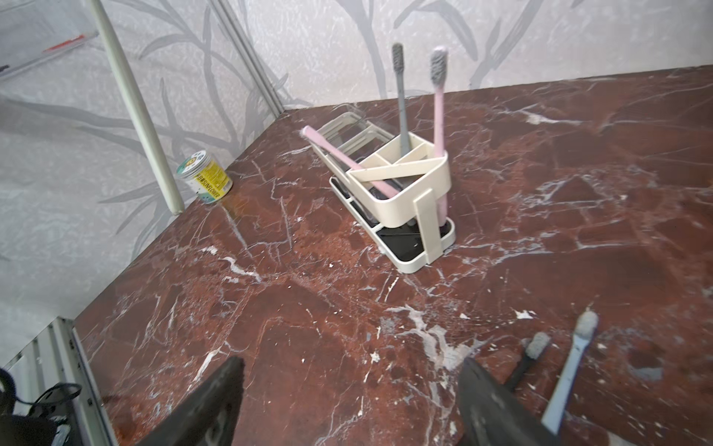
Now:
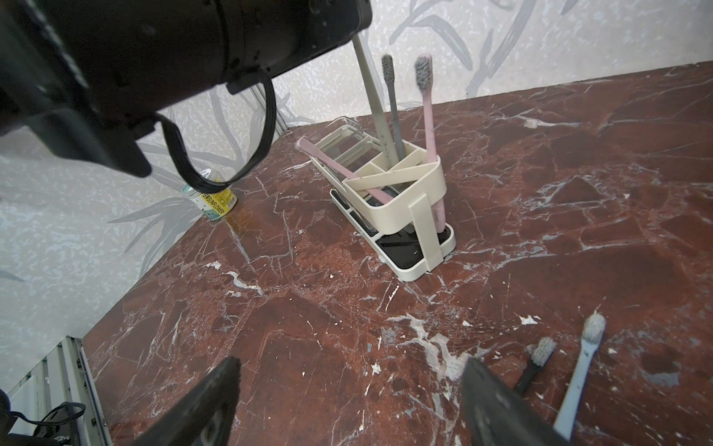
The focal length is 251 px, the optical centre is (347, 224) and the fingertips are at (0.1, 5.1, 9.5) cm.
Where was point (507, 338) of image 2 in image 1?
[503, 331]
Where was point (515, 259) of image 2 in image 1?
[513, 255]
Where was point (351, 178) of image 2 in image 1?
[356, 169]
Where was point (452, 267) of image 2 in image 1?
[452, 260]
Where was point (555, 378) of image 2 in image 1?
[547, 371]
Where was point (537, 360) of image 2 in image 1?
[531, 353]
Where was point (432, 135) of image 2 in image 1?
[441, 130]
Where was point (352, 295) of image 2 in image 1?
[351, 285]
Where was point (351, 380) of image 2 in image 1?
[351, 367]
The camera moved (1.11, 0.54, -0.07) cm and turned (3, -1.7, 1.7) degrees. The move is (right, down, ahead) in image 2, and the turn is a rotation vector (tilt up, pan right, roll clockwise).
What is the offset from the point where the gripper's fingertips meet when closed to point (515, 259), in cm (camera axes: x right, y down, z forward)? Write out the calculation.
Same point in image 1: (513, 255)
Lens distortion: small
Without the rotation = (513, 255) rotated by (-3, 1.7, -1.7) degrees = (526, 264)
Disparity in x = 526 - 515 = 11 px
Pixels from centre = 526 - 347 = 179 px
Depth = (focal length * move right - pixels from centre * move ahead) / disparity = (251 * 1.11 - 179 * (-0.07)) / 11 = (278.61 - (-12.53)) / 11 = 291.14 / 11 = 26.5 cm
Right of the camera: about 17.7 cm
Down from the camera: about 3.5 cm
From the fingertips = (right, down, depth) - fingertips = (17.7, 3.5, 26.5) - (0.1, 5.1, 9.5) = (17.6, -1.6, 17.0) cm
Would the fingertips close on that exact spot? no
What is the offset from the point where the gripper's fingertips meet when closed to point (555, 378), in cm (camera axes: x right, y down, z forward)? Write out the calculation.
Same point in image 1: (547, 371)
Lens distortion: small
Without the rotation = (547, 371) rotated by (-3, 1.7, -1.7) degrees = (571, 387)
Disparity in x = 571 - 555 = 16 px
Pixels from centre = 571 - 347 = 224 px
Depth = (focal length * move right - pixels from centre * move ahead) / disparity = (251 * 1.11 - 224 * (-0.07)) / 16 = (278.61 - (-15.68)) / 16 = 294.29 / 16 = 18.4 cm
Right of the camera: about 15.3 cm
Down from the camera: about 10.6 cm
From the fingertips = (right, down, depth) - fingertips = (15.3, 10.6, 18.4) - (0.1, 5.1, 9.5) = (15.2, 5.5, 8.9) cm
Would the fingertips close on that exact spot? no
